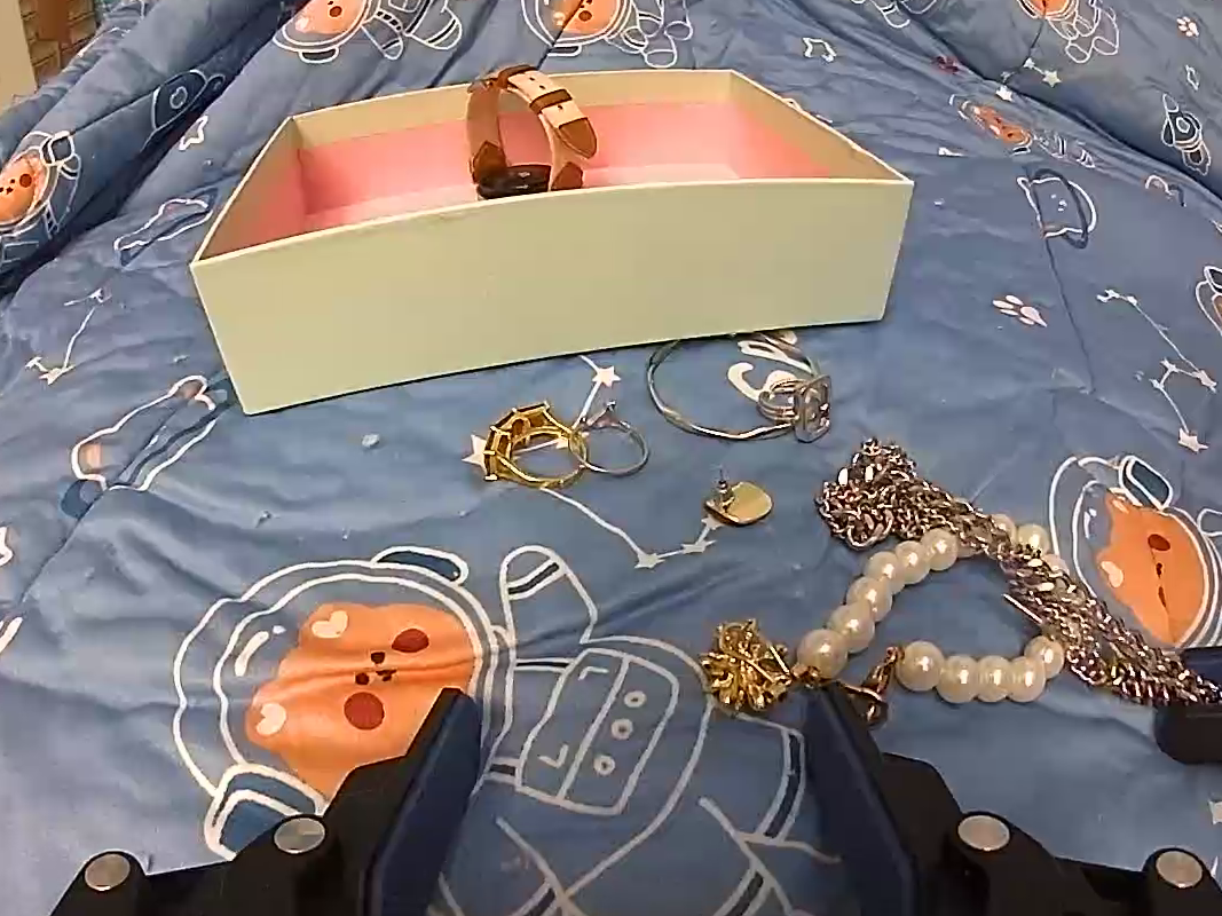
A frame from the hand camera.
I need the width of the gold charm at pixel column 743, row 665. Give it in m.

Maybe 0.017 m.

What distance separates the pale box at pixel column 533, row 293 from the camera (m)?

Around 0.175 m.

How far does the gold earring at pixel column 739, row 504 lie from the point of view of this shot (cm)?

Maybe 16.0 cm.

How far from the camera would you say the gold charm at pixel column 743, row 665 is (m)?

Around 0.127 m.

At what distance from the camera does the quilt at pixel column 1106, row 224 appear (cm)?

28.1 cm or so.

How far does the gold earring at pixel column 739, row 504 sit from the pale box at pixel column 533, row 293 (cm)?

It's about 7.6 cm.

